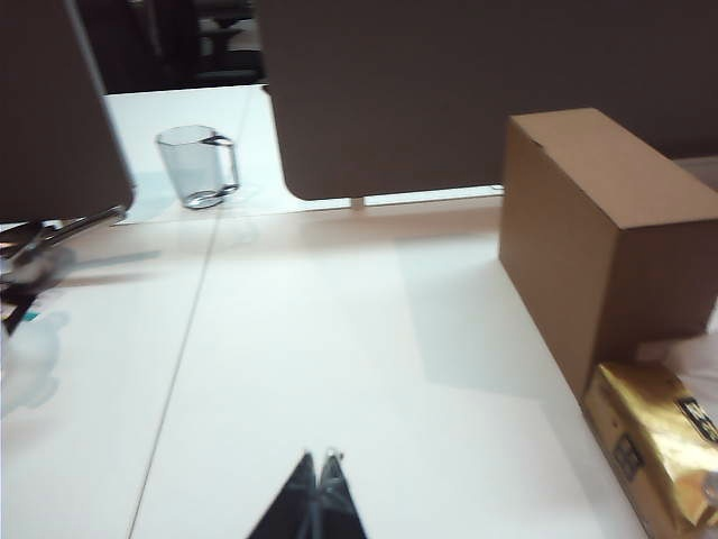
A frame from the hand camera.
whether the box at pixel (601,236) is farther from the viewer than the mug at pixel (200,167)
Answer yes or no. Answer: No.
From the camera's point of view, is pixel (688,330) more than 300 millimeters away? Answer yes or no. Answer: Yes.
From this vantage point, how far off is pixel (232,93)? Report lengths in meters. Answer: 1.323 meters.
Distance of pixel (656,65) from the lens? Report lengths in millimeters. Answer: 655 millimeters.
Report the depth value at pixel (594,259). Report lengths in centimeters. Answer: 38.0 centimeters.
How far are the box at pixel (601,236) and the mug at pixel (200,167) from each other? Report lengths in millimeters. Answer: 572 millimeters.
